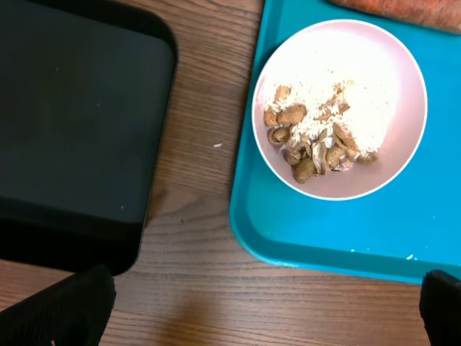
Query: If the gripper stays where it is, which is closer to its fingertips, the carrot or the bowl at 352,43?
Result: the bowl
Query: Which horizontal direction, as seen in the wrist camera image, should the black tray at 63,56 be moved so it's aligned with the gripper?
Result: right
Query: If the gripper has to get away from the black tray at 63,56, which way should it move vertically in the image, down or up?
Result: down
